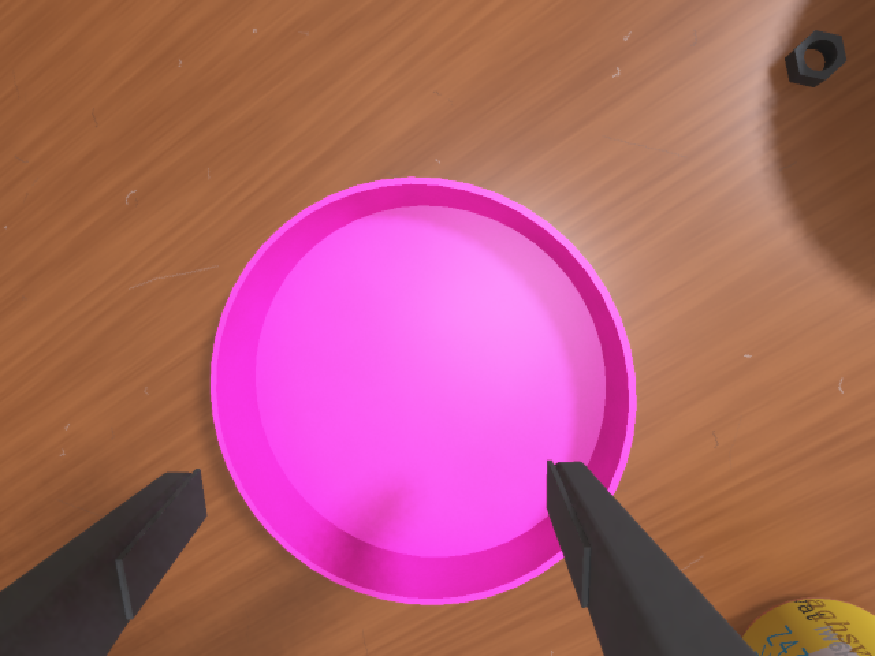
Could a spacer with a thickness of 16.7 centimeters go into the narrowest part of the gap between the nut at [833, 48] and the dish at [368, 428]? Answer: nope
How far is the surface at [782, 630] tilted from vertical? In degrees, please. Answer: 0
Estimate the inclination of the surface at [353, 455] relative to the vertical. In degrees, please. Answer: 90
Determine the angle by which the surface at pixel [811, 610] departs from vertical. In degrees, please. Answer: 0
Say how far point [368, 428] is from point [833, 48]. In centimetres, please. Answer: 18.7
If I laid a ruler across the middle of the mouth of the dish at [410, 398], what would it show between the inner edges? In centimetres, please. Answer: 13.1
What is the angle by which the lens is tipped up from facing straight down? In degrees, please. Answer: 10
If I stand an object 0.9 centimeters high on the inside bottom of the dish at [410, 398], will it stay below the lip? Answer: yep
